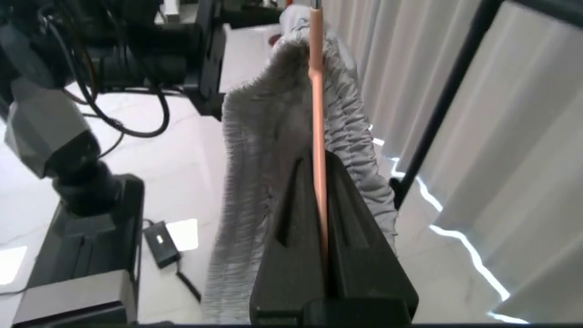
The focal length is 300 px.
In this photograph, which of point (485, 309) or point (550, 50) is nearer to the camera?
point (550, 50)

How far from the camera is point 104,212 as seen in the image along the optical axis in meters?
0.50

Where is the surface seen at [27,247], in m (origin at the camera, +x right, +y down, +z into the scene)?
(-1.103, 0.354, 1.220)

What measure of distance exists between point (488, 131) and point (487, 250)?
513 millimetres

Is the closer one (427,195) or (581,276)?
(581,276)

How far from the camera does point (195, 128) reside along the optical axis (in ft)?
6.06

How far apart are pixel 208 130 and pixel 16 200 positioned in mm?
992

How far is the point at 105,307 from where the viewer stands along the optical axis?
0.41 metres

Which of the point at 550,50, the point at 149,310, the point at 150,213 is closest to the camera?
the point at 550,50

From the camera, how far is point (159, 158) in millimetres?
1634

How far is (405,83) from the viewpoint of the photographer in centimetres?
144.3

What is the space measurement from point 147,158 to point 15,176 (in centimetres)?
64.8

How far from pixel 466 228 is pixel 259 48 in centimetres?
222.4

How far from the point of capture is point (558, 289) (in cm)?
94.3

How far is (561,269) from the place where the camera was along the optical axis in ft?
3.02

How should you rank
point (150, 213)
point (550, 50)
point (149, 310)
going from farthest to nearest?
point (150, 213)
point (149, 310)
point (550, 50)

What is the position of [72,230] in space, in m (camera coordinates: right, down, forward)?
(-0.362, 0.113, 0.484)

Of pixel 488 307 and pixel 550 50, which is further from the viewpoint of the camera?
pixel 488 307

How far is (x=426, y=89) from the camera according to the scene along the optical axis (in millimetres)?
1360

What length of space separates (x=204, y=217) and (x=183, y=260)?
0.733 feet

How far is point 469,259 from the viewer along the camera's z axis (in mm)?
1288

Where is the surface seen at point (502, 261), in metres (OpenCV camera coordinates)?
(0.863, 0.400, 1.176)

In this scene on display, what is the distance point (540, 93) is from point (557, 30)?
0.18 metres
